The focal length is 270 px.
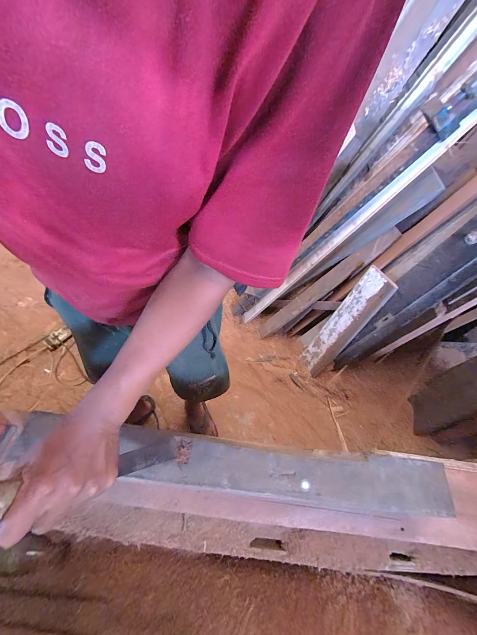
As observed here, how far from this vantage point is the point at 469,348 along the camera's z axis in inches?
48.75

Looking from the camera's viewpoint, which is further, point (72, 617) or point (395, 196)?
point (395, 196)

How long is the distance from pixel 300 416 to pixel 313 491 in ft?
3.084

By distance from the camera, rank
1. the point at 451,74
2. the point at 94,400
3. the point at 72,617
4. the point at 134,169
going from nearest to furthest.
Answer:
the point at 134,169
the point at 94,400
the point at 72,617
the point at 451,74

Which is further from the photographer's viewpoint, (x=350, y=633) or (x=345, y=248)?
(x=345, y=248)

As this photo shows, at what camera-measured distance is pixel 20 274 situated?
5.535 ft

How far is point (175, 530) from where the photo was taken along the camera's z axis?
490mm

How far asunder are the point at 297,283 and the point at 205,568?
3.724ft

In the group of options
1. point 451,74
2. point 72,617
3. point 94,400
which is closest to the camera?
point 94,400

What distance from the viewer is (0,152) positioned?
0.163 m

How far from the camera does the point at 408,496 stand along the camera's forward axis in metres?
0.401

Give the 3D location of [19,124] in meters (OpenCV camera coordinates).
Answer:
(-0.120, -0.106, 0.145)

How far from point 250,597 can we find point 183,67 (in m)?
0.783

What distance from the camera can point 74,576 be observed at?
533 mm

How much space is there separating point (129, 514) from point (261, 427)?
32.97 inches

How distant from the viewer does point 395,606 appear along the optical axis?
21.98 inches

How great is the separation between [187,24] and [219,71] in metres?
0.020

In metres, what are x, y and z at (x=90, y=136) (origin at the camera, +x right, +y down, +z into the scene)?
(-0.082, -0.101, 0.147)

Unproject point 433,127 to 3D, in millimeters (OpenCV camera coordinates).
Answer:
(610, -593, 828)

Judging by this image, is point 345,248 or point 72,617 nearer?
point 72,617

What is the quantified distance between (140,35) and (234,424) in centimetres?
128.5

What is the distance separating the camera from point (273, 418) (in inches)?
49.55

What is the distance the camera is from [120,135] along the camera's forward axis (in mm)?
147
